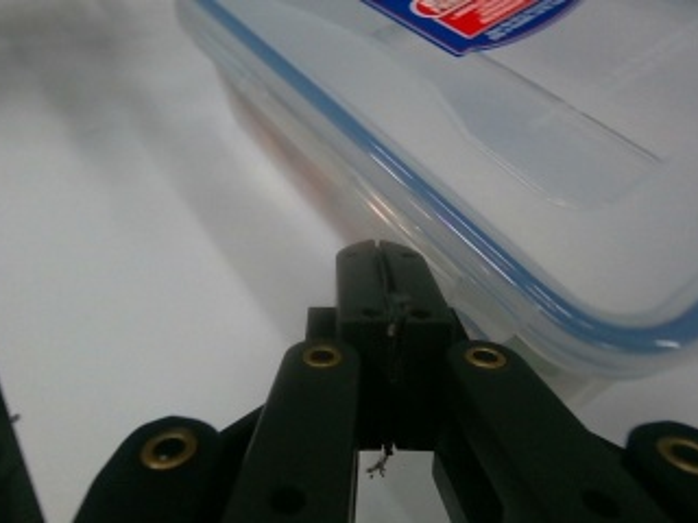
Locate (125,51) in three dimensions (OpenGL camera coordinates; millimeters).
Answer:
(-124, 117, -256)

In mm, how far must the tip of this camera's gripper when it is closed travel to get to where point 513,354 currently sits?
45

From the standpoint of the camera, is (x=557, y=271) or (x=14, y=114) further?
(x=14, y=114)

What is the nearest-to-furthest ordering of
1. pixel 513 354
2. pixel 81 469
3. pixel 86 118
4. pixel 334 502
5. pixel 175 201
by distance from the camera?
1. pixel 334 502
2. pixel 513 354
3. pixel 81 469
4. pixel 175 201
5. pixel 86 118

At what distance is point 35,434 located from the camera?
14.2 cm

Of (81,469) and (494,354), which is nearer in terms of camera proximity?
(494,354)

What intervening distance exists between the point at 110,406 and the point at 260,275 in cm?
6.4

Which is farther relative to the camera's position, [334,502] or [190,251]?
[190,251]

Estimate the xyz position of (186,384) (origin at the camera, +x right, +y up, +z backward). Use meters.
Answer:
(-0.052, -0.039, -0.148)

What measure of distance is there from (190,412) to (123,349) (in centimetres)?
3.5

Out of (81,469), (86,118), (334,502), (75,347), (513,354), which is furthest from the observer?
(86,118)

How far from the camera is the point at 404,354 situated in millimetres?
78

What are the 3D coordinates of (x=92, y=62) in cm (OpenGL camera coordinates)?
(-14.1, 11.0, -25.2)

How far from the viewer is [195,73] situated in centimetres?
23.9

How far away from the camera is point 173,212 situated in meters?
0.189

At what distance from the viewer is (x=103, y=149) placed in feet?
0.698

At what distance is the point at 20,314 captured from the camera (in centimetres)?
16.7

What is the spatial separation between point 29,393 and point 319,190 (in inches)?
4.87

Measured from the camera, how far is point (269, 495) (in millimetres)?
47

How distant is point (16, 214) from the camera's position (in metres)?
0.195

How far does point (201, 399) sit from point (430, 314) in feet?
0.311

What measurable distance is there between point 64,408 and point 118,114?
0.474ft

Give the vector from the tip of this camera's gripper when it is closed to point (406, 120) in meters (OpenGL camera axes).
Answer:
(0.021, 0.067, -0.093)

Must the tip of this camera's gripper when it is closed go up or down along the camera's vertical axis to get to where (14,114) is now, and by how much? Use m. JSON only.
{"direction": "up", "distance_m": 0.082}

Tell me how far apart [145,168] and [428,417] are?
175mm

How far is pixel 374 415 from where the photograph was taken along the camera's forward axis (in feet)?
0.258

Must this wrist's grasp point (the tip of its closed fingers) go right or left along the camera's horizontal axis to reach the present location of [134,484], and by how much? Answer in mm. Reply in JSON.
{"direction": "left", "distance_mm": 28}
